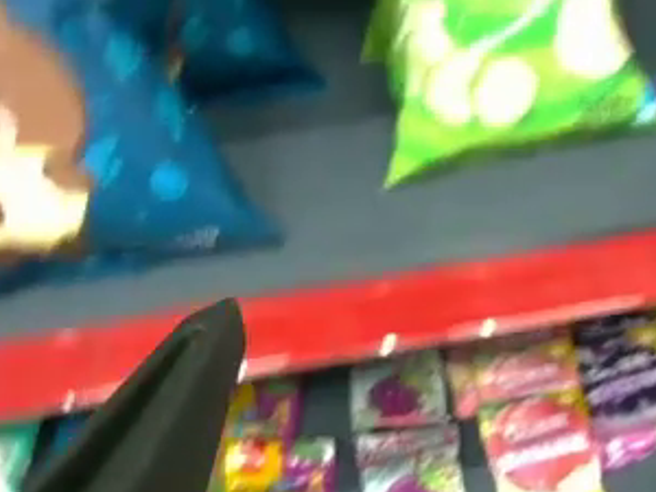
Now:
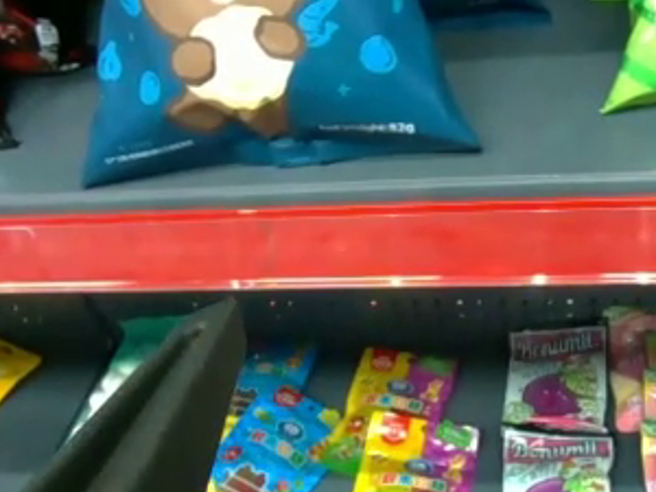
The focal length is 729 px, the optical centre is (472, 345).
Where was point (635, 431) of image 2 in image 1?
[473, 417]
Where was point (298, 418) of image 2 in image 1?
hidden
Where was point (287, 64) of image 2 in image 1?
[81, 198]
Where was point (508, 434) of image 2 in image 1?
[360, 441]
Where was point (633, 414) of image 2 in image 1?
[469, 401]
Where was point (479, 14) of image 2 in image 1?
[257, 85]
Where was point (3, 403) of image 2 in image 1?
out of view
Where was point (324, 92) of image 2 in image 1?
[123, 221]
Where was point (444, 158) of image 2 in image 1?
[253, 254]
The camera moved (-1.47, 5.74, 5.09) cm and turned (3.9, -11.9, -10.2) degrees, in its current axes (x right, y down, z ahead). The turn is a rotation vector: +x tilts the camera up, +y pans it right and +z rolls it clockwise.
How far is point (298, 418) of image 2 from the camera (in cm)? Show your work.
In image 1: hidden, so can't triangulate
Depth ≈ 76.1 cm
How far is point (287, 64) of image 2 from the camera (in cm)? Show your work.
In image 1: (81, 198)
Lens distortion: small
Without the rotation = (81, 198) rotated by (-3.9, 11.9, 10.2) degrees = (286, 210)
Shift in y = 210 − 64 = 146 px
Pixels from centre = 210 − 345 = -135 px
Depth = (focal length × move down − pixels from centre × move ahead) ÷ shift = (729 × 5.74 − (-135) × 5.09) ÷ 146 = (4184.46 − (-687.15)) ÷ 146 = 4871.61 ÷ 146 = 33.4 cm
